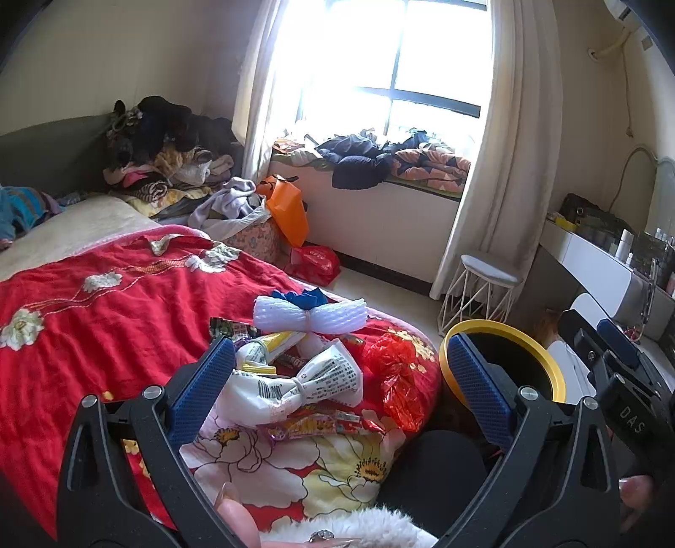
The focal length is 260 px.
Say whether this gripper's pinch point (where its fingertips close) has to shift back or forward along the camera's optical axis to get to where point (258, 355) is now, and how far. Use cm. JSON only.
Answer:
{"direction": "forward", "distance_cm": 13.0}

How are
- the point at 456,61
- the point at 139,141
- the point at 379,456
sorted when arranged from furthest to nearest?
the point at 456,61 > the point at 139,141 > the point at 379,456

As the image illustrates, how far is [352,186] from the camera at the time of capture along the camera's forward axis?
1.580 metres

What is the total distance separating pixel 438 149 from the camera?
4.446 feet

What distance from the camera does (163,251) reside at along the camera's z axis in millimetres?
544

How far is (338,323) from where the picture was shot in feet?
1.068

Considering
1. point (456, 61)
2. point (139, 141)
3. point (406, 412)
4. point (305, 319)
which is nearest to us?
point (406, 412)

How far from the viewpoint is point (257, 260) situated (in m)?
0.555

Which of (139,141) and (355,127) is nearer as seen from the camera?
(139,141)

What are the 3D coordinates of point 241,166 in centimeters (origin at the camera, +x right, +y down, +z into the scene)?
(-70.2, -75.0, 171.8)

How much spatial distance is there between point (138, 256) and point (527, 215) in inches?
64.84

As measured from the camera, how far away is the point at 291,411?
221 mm

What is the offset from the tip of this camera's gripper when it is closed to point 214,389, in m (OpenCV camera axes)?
(-0.048, 0.012, -0.045)

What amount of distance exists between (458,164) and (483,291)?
744mm

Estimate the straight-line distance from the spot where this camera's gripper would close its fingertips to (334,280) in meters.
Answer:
1.514

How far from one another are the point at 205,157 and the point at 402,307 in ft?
5.213

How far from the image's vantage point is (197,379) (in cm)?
7.5

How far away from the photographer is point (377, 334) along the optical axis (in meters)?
0.431

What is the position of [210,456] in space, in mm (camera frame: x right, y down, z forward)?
(-123, 182, 180)

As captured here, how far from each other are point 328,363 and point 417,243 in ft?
4.622

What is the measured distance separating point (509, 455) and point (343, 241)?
175.3 cm

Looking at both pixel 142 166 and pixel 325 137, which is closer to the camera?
pixel 142 166

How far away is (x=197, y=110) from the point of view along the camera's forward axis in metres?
1.949

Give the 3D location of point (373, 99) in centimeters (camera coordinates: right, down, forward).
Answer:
(32.7, -151.4, 195.8)

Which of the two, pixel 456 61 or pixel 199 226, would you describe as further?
pixel 456 61

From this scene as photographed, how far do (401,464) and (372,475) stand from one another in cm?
4.0

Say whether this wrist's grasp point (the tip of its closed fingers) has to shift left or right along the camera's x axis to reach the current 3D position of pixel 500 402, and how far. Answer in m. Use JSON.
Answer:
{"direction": "right", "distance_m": 0.053}
